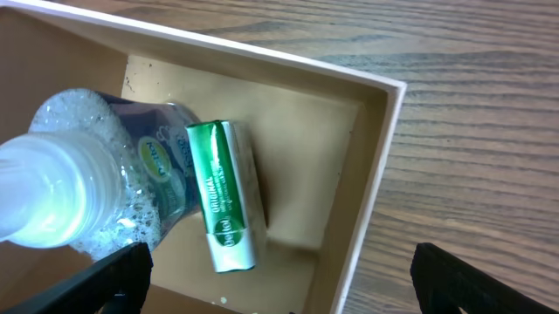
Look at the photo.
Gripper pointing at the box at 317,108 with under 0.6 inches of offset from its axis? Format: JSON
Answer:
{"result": false}
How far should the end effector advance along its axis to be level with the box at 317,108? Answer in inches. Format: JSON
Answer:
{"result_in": 5.0}
